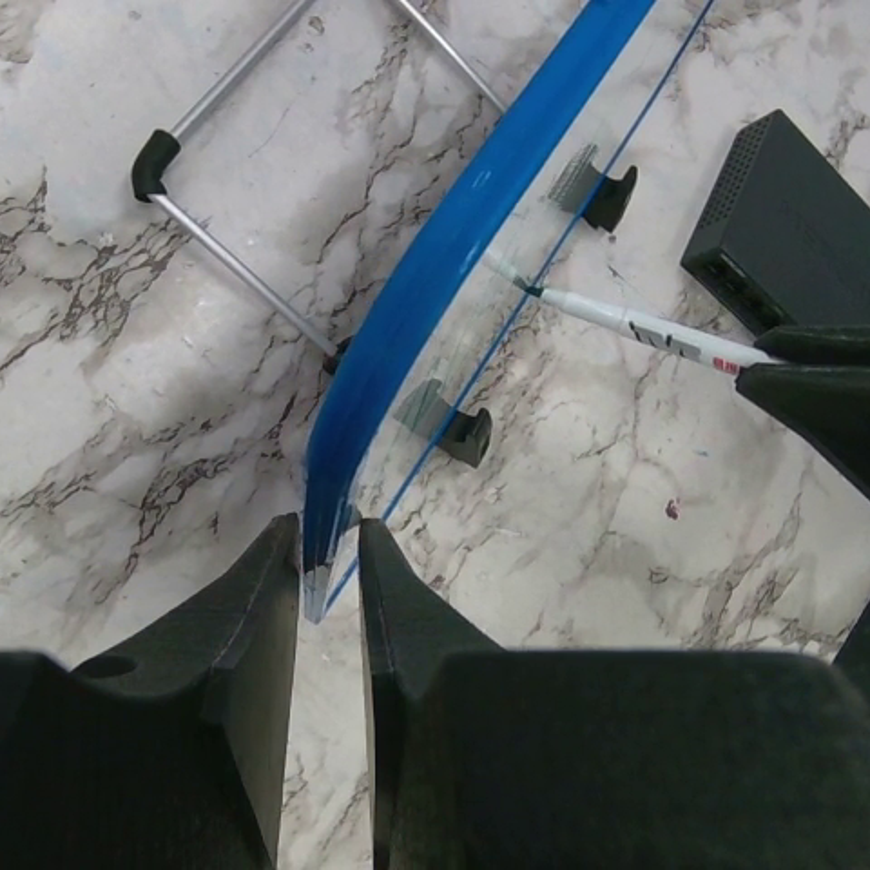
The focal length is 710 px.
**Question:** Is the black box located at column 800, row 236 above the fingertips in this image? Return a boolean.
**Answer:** True.

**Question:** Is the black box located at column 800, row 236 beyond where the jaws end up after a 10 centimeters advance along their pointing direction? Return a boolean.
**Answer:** true

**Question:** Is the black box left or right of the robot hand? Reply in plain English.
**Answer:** The answer is right.

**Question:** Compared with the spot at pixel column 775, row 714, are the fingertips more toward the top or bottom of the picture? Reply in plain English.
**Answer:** The fingertips are nearer the top of the picture than the spot at pixel column 775, row 714.

